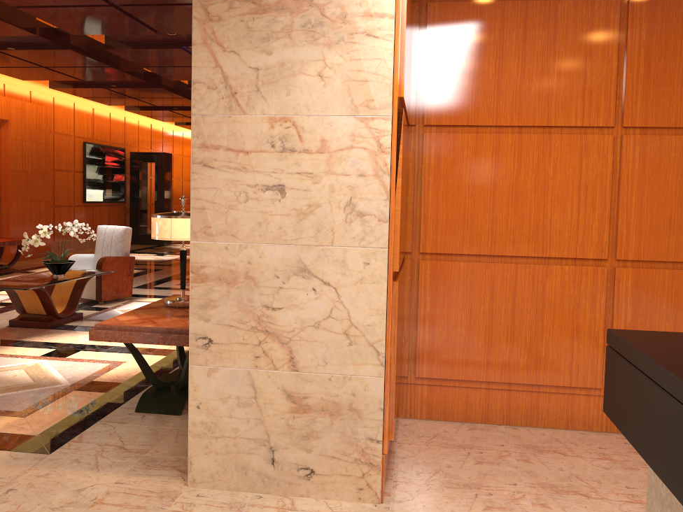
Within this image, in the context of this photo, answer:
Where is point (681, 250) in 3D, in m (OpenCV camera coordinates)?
(2.03, -0.03, 3.71)

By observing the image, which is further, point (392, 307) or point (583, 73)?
point (583, 73)

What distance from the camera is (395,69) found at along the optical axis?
2.75 m

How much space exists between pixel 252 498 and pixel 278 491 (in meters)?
0.12

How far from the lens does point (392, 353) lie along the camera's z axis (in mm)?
2912

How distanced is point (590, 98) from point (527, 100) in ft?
1.21

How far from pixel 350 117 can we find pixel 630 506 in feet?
7.39

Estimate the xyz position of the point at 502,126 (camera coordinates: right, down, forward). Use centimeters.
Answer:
(99, -80, 380)

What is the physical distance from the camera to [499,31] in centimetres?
373

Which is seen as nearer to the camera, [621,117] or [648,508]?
[648,508]

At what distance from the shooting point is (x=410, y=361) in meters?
4.01

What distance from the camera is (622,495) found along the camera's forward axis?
3085 millimetres

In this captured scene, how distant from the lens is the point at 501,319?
3.89 metres

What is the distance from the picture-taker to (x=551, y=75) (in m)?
3.72

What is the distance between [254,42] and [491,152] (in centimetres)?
169

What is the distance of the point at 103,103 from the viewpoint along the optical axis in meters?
13.0

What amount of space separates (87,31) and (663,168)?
635cm

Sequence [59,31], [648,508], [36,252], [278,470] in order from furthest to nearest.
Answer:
[36,252] > [59,31] > [278,470] > [648,508]

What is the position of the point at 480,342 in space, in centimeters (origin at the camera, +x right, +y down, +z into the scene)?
(87, 54, 392)

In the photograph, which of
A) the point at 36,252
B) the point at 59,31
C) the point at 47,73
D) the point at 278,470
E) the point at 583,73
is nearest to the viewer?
the point at 278,470

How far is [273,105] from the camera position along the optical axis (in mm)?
2833

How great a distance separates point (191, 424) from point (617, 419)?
7.24ft

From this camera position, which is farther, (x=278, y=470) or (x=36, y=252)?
(x=36, y=252)
